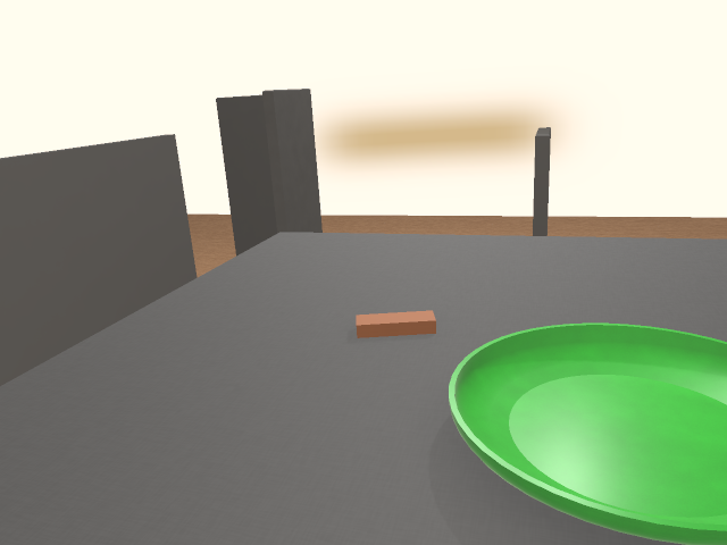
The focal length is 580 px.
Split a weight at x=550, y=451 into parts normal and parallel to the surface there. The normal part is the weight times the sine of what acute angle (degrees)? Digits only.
90
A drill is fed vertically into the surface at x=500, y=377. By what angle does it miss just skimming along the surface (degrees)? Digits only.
66
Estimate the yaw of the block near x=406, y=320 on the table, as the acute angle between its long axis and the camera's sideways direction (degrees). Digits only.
1
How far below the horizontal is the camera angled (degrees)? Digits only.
17
